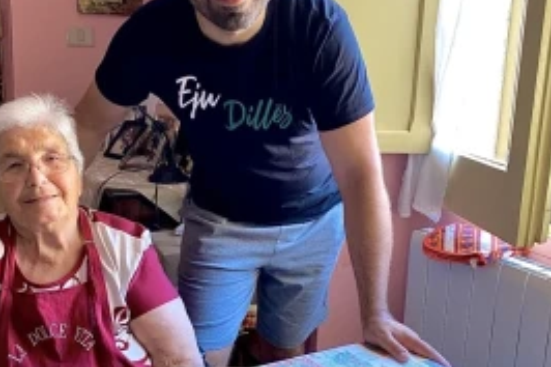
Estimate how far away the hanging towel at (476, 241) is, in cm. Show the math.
Endpoints: (423, 237), (528, 252)
Real span ~ 28.6 cm
Apparent span = sqrt((528 - 423)**2 + (252 - 237)**2) = 106 px
Focal length ~ 730 px
Distance = focal length * real span / apparent span = 730 * 28.6 / 106 = 197.0 cm
